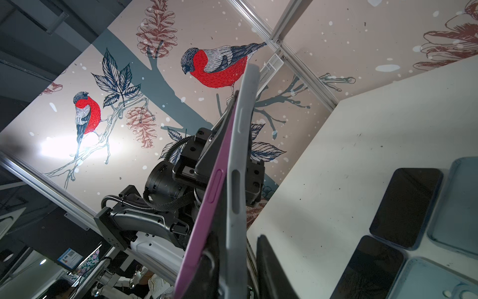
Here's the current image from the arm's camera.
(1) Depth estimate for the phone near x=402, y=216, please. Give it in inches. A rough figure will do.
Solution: Looking through the camera, the phone near x=402, y=216 is about 12 inches away.
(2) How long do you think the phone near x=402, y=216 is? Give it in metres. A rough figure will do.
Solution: The physical length of the phone near x=402, y=216 comes to roughly 0.15 metres.
